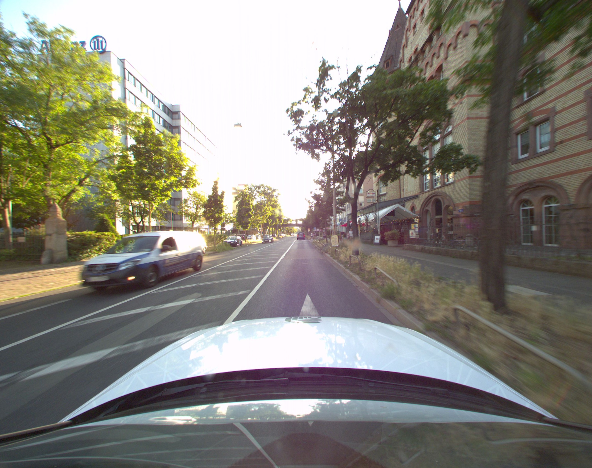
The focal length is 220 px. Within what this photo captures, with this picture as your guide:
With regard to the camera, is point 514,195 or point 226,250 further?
point 226,250

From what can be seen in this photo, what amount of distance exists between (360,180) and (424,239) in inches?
198

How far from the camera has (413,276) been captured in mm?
6017

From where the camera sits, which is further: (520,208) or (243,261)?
(520,208)

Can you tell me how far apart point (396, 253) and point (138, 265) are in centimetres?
1188

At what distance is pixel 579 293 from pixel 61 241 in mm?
20205

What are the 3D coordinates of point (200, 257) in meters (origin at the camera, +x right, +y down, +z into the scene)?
(-4.55, 1.10, 10.08)

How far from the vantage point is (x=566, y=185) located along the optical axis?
34.7ft

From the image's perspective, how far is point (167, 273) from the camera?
25.1 feet

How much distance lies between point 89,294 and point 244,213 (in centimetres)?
2983

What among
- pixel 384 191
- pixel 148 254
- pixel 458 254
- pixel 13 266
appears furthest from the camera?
pixel 384 191

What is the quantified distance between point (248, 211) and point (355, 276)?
30638 mm

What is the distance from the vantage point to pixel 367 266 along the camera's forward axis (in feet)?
27.0

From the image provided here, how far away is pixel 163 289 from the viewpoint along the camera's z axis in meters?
6.33

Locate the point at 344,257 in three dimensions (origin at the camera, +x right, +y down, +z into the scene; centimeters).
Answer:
(235, 130, 1187)

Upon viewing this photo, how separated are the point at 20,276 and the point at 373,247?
1885 cm

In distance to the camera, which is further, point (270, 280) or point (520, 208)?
point (520, 208)

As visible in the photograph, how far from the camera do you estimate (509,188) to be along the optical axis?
44.2 ft

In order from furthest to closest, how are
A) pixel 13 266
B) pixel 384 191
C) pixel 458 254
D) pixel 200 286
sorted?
pixel 384 191 → pixel 13 266 → pixel 458 254 → pixel 200 286

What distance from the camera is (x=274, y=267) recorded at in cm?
1008

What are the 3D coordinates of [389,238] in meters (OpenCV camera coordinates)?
(6.70, 0.44, 16.67)

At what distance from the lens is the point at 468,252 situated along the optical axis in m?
8.90

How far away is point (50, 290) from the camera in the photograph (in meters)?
7.20
